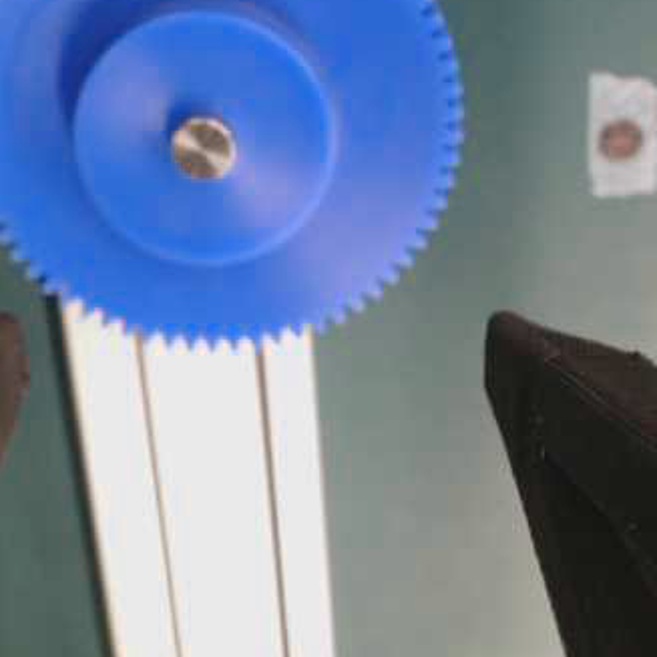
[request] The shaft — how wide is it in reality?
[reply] I'd put it at 0.012m.
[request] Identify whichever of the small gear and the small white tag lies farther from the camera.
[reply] The small white tag, by depth.
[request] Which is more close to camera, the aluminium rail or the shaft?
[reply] The shaft, by the look of it.
